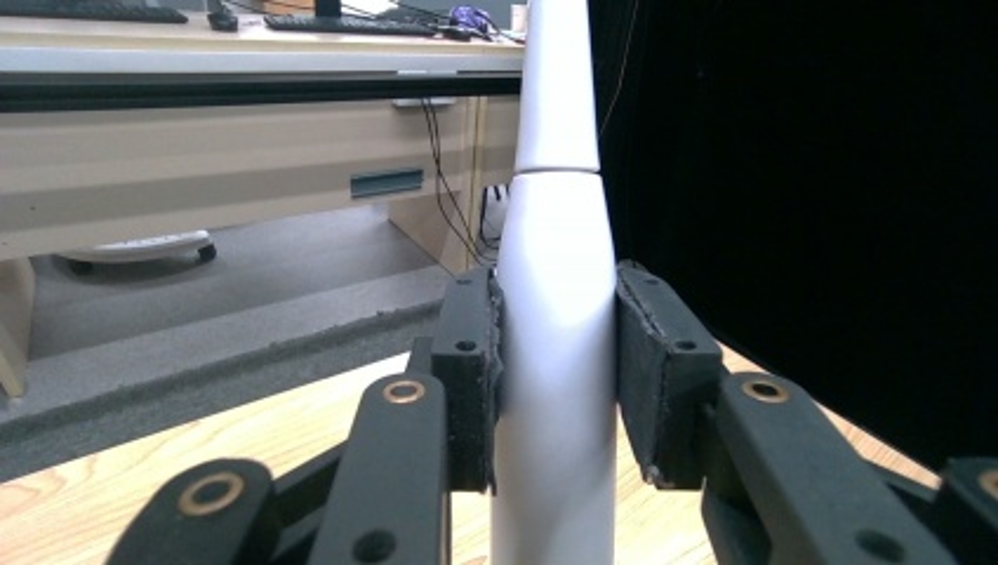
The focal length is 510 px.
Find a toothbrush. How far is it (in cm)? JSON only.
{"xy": [559, 354], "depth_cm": 9.3}
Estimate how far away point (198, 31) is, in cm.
105.7
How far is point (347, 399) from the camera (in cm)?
38.0
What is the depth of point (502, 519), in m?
0.098
